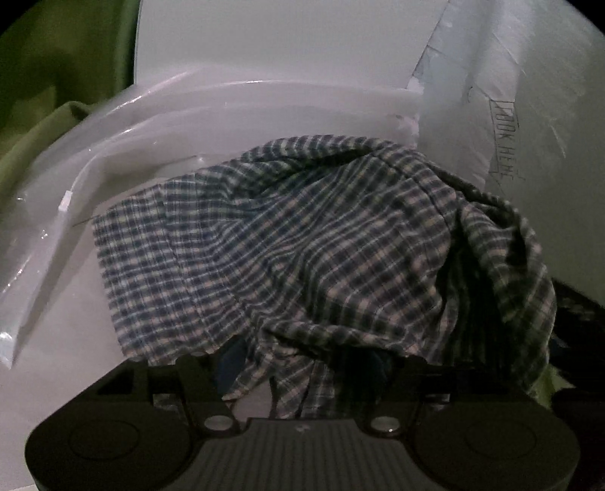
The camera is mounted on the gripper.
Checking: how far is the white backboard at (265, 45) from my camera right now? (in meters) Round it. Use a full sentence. Along the camera's viewing axis, the white backboard at (265, 45) is 0.25 meters out.
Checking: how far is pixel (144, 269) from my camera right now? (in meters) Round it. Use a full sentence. Along the camera's viewing axis, pixel (144, 269) is 0.18 meters out.
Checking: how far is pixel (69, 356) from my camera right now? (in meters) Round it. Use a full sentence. Along the camera's viewing axis, pixel (69, 356) is 0.14 meters out.
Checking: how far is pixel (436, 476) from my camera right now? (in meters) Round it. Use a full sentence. Along the camera's viewing axis, pixel (436, 476) is 0.04 meters out.
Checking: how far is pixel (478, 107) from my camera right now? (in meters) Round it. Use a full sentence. Along the camera's viewing axis, pixel (478, 107) is 0.29 meters out.
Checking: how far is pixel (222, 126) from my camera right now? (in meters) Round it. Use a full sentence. Along the camera's viewing axis, pixel (222, 126) is 0.25 meters out.
